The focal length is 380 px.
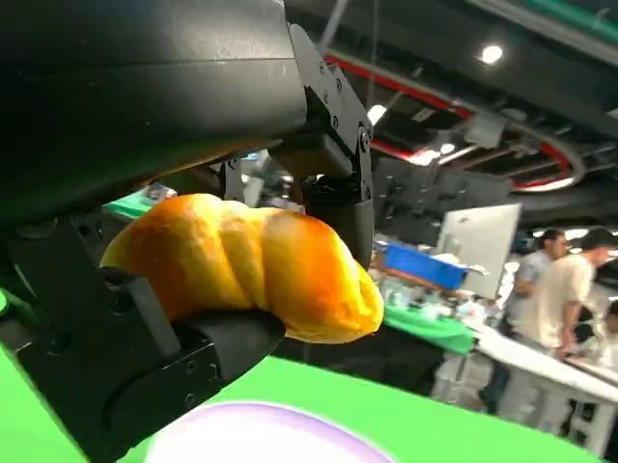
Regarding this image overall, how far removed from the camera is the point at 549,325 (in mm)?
2429

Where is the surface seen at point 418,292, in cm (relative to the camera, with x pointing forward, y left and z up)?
(126.0, -34.5, -19.9)

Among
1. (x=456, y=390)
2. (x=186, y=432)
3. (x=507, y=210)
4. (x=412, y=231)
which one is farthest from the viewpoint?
(x=412, y=231)

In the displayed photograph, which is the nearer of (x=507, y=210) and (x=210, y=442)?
(x=210, y=442)

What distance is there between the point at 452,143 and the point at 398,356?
4.595 meters

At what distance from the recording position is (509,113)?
3.826 meters

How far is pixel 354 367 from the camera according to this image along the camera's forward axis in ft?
3.503

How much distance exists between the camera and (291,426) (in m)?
0.337

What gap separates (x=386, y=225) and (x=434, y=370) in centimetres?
217.5

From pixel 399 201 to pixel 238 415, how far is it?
2.995 metres

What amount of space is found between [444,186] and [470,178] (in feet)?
0.668

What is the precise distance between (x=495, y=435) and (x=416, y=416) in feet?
0.410

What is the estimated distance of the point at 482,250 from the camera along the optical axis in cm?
164.1

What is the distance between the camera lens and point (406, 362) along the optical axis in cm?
111.1

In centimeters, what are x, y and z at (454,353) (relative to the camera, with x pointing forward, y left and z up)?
(114.4, -42.3, -36.6)

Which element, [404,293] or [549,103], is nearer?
[404,293]

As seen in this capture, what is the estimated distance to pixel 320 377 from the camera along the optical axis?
53.8 cm

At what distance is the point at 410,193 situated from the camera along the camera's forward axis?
3.114m

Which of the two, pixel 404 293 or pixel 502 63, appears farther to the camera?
pixel 502 63

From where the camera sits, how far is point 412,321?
1107mm

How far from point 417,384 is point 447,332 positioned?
17.9cm

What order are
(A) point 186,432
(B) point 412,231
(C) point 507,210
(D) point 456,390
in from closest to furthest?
1. (A) point 186,432
2. (D) point 456,390
3. (C) point 507,210
4. (B) point 412,231

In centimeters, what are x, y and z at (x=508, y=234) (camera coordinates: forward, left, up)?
(150.6, -77.2, -0.8)
